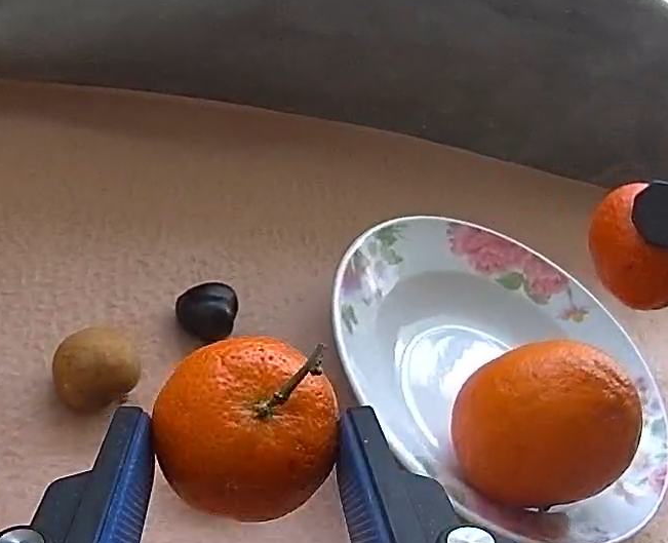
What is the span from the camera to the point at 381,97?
384mm

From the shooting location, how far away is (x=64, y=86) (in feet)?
1.02

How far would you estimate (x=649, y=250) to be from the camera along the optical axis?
0.18 metres

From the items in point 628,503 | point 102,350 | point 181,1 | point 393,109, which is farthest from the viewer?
point 393,109

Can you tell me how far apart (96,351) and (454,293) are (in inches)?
7.17

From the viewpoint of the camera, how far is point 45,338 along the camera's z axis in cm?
20.7

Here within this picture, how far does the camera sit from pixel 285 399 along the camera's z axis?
0.363ft

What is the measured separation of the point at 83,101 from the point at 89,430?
197mm

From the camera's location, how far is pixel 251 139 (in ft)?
1.17

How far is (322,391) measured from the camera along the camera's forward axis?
4.62 inches

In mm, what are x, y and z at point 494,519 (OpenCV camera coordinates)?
(55, 82, 195)

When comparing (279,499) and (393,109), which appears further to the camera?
(393,109)

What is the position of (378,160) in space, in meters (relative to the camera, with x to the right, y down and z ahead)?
(0.028, -0.069, 0.394)

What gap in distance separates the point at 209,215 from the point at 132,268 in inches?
2.26

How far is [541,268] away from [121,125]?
0.779 feet

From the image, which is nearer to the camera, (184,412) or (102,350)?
(184,412)

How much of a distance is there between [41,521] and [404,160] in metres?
0.35

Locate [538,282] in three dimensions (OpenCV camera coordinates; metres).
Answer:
(0.110, 0.006, 0.328)

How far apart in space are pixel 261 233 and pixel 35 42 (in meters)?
0.15

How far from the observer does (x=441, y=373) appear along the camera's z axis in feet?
0.90

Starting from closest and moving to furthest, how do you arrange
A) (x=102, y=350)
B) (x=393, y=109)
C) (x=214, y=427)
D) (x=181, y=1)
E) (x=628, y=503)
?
(x=214, y=427) < (x=102, y=350) < (x=628, y=503) < (x=181, y=1) < (x=393, y=109)

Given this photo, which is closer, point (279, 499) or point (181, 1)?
point (279, 499)

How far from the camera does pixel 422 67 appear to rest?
1.236 feet
